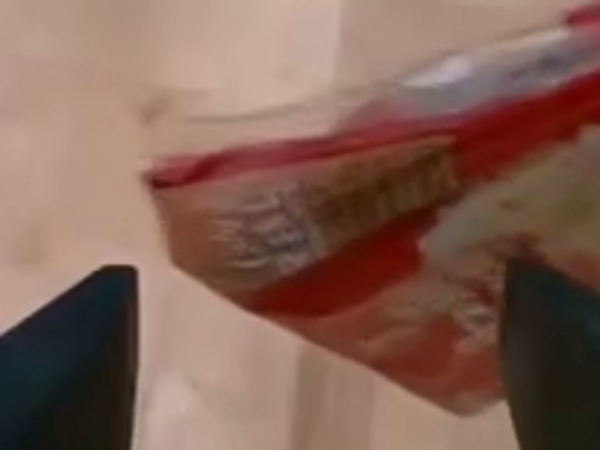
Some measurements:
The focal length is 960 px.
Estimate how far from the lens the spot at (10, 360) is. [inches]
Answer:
3.1 in
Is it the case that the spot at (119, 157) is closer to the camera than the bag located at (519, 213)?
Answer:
no
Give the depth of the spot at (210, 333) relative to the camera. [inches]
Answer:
12.6 in
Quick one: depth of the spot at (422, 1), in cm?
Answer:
45.1 cm
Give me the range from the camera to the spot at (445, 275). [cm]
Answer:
16.8 cm
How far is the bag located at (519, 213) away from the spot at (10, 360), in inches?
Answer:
4.0 in
